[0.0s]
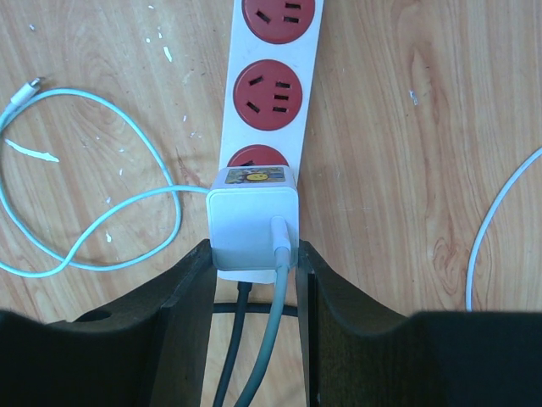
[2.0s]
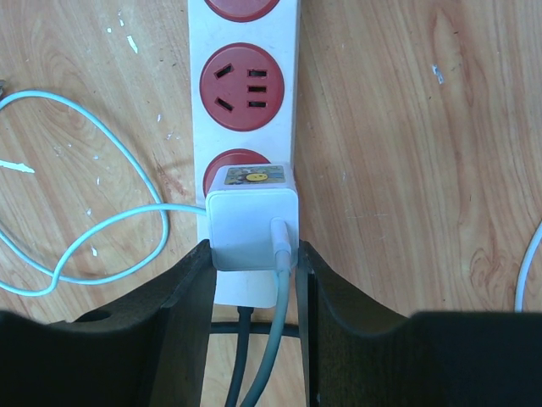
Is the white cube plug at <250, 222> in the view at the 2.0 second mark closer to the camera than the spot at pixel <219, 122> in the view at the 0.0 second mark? yes
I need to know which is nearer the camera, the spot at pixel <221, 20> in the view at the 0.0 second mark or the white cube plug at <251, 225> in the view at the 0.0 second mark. the white cube plug at <251, 225> in the view at the 0.0 second mark
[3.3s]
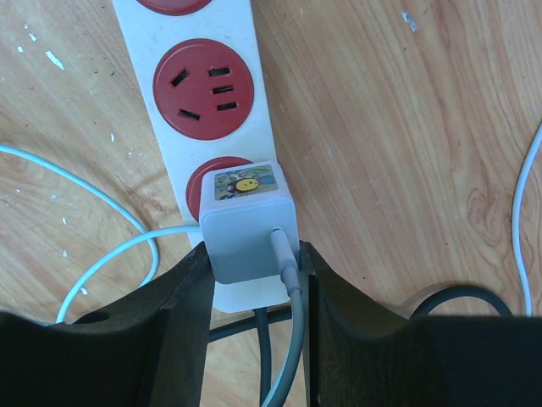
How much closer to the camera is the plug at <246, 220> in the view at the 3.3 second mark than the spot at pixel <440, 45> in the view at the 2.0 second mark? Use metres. 0.048 m
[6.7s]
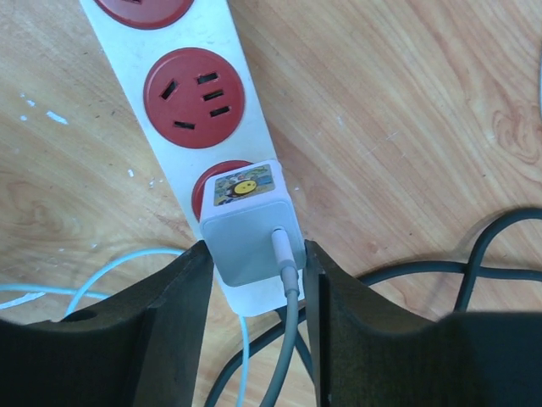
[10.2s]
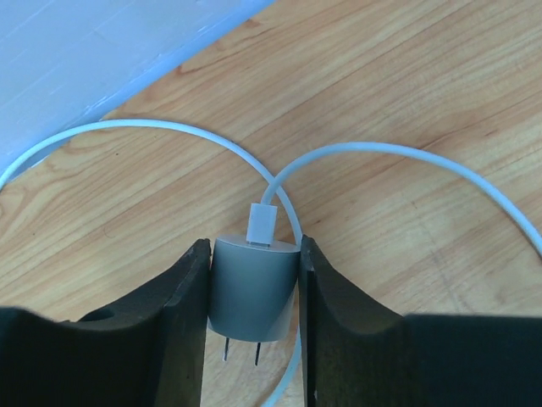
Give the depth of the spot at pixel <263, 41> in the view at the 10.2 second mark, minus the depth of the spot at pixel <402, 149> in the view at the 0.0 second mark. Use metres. -0.064 m
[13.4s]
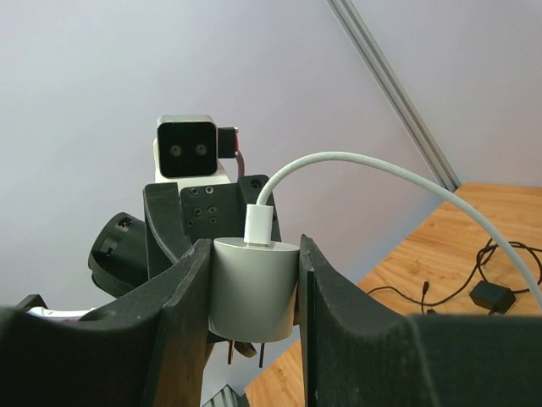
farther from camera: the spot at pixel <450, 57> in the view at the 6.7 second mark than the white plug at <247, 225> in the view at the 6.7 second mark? yes
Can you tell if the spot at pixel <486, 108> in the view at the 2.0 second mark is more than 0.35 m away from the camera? no
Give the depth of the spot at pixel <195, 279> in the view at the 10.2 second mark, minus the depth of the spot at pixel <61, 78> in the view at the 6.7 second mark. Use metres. -0.047 m
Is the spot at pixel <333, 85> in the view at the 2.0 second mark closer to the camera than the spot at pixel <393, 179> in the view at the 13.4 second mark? yes
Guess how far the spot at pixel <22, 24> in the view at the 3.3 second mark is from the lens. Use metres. 0.144 m
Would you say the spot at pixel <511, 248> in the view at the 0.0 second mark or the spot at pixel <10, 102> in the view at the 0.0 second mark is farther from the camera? the spot at pixel <511, 248> in the view at the 0.0 second mark
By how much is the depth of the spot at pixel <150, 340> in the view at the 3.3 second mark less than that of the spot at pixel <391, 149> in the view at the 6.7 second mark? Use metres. 0.126 m
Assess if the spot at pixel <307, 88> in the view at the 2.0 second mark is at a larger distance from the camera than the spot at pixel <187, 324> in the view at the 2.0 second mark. yes
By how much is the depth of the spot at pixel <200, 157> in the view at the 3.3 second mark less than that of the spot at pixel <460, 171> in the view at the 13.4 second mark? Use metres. 0.724 m
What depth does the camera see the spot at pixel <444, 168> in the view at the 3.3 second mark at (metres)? 0.192 m
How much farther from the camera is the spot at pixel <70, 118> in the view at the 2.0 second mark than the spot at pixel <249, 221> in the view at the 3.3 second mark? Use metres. 0.078 m
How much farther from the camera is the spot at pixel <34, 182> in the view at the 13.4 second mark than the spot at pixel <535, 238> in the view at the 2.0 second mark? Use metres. 0.493 m
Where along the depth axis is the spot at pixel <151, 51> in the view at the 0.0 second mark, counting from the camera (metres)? 0.214 m
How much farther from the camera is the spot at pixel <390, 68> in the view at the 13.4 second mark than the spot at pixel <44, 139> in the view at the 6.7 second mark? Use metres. 0.663 m
